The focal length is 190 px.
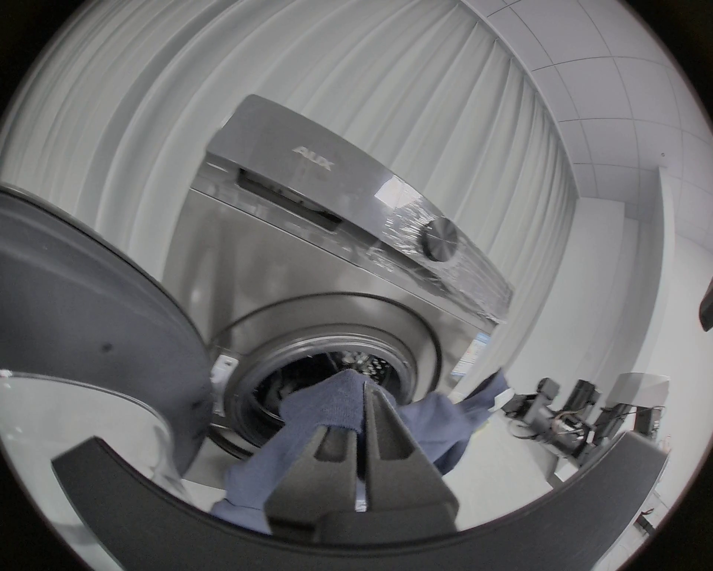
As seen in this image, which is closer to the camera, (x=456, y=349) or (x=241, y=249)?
(x=241, y=249)

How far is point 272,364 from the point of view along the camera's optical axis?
241 millimetres

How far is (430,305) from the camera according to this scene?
288 mm

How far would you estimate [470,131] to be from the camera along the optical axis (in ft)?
2.543

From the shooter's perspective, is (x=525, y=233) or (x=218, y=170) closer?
(x=218, y=170)

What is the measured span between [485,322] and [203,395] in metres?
0.497

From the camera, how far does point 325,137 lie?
176 millimetres

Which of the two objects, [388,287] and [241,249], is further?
[388,287]

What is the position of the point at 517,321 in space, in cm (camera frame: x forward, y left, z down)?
(148.2, -154.8, 34.8)

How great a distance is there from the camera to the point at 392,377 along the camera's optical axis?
0.370 m

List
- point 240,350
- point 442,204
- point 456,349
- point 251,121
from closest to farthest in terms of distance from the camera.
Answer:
point 251,121 → point 240,350 → point 456,349 → point 442,204

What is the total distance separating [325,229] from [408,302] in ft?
0.505

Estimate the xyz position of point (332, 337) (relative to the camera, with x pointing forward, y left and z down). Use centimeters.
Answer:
(26.0, 3.2, 7.4)

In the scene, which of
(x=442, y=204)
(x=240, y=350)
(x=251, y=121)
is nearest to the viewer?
(x=251, y=121)

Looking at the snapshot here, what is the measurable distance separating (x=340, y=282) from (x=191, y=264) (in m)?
0.176

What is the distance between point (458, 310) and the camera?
12.41 inches

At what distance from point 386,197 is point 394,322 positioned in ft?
0.584

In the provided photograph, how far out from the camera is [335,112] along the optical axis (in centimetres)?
59.1

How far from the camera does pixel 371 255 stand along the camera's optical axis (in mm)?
232

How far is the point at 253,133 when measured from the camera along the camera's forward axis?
0.493ft

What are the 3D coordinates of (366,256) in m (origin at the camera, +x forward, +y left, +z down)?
(0.231, -0.013, -0.034)

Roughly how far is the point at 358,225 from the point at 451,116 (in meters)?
1.066

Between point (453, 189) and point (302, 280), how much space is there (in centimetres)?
97.2
